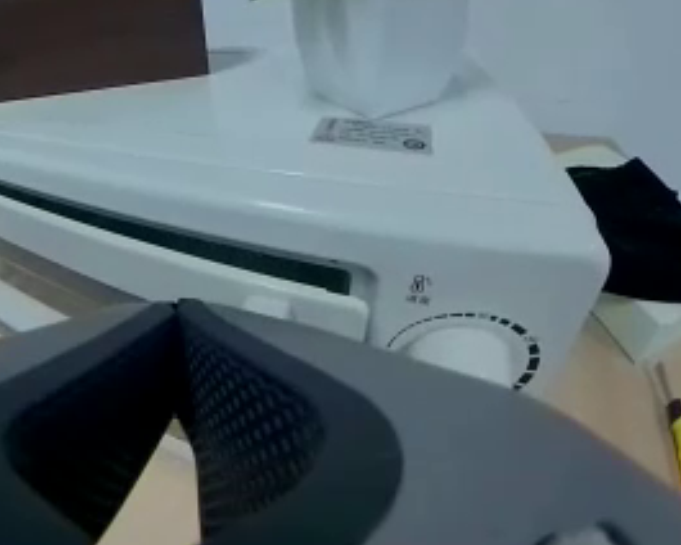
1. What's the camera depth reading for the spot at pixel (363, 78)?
16.4 centimetres.
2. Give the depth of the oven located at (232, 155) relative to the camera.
15.1 centimetres.
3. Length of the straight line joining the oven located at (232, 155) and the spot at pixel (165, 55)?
13.9 centimetres.
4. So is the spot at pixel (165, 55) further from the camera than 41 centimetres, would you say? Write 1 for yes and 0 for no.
0
